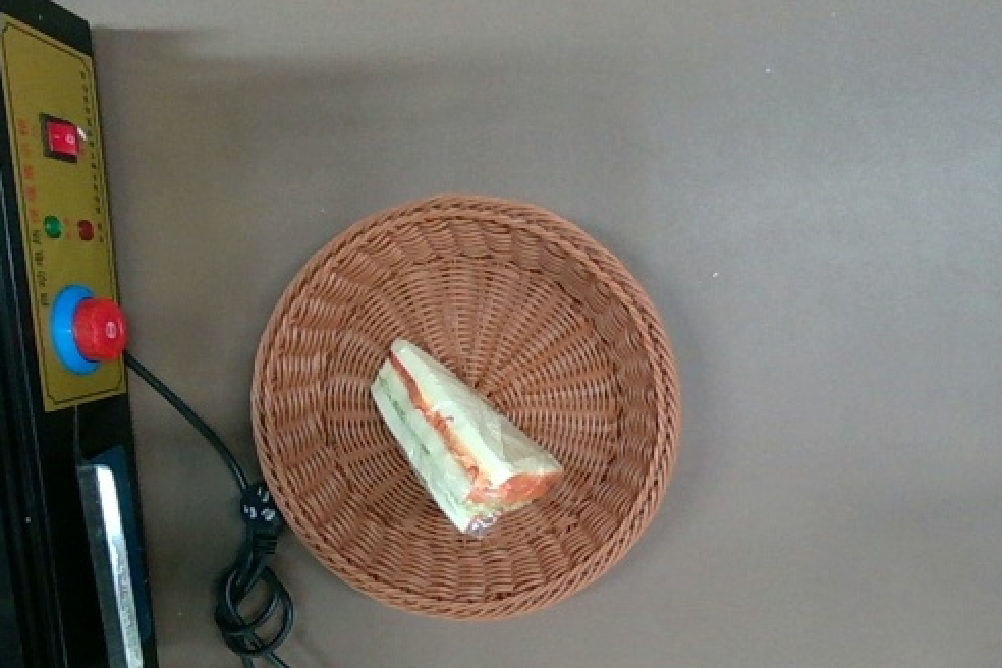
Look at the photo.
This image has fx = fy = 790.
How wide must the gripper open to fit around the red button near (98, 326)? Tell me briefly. About 1.3 inches, judging by the image.
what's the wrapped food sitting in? a round woven basket
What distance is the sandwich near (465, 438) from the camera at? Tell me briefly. About 19.3 inches.
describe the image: A plastic-wrapped sandwich lies in a round brown wicker basket, with a black machine with a gold control panel and a black power cord to the left.
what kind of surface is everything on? A plain, smooth grey-brown surface.
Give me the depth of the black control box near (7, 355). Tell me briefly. About 18.1 inches from the camera.
